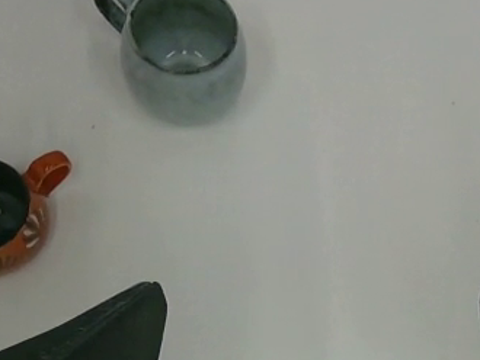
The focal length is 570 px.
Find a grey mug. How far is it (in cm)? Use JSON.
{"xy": [182, 54], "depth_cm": 47.5}
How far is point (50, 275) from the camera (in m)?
0.423
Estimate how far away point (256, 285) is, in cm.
45.0
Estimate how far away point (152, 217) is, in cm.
45.0
